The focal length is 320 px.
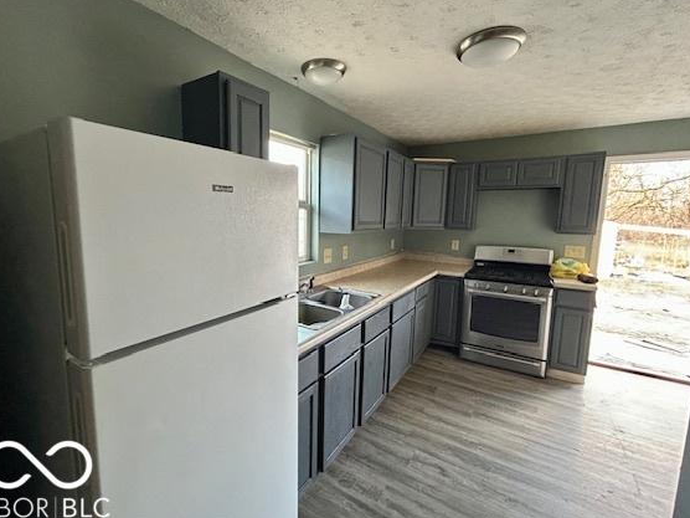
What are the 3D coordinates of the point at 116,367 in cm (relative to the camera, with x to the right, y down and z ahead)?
(-48, 22, 64)

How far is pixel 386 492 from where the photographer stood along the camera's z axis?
69.1 inches

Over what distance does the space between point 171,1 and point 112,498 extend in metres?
1.74

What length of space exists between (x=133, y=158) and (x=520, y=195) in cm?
379

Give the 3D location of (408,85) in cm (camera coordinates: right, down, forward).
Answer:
(43, -119, 219)

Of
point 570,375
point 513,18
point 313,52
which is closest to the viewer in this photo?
point 513,18

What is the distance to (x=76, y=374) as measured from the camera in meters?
0.62

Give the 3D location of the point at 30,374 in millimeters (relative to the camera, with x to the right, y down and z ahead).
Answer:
(-809, 295, 773)

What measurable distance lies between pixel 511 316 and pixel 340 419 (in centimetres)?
201

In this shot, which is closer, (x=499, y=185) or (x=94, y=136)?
(x=94, y=136)

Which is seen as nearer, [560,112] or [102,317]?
[102,317]

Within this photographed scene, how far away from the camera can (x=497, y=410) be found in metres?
2.55

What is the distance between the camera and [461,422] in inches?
93.3

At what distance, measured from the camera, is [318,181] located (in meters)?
2.57

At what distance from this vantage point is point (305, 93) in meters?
2.32

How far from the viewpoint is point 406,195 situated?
3.36 metres

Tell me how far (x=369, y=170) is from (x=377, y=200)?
0.29 meters

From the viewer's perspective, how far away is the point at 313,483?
1.77m

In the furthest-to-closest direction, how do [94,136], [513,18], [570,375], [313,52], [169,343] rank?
1. [570,375]
2. [313,52]
3. [513,18]
4. [169,343]
5. [94,136]

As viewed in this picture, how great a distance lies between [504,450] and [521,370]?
1.20m

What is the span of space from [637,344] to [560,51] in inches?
138

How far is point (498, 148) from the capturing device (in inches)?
145

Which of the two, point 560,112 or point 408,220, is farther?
point 408,220
